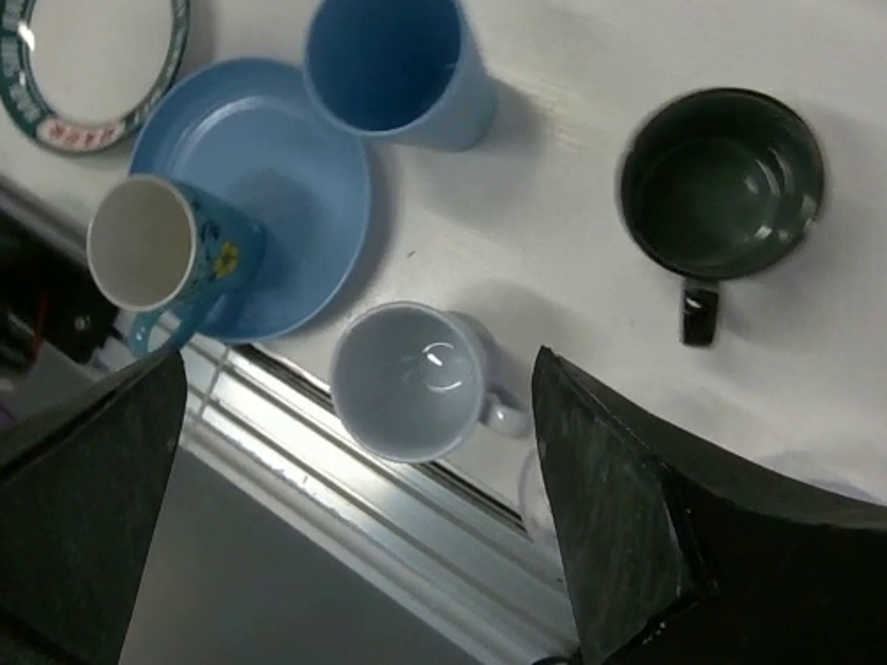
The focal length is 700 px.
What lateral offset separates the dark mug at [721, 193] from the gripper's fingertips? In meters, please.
right 0.198 m

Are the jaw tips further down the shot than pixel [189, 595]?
no

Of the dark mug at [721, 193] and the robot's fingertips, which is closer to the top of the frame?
the dark mug at [721, 193]

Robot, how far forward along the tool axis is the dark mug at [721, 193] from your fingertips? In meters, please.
0.211 m

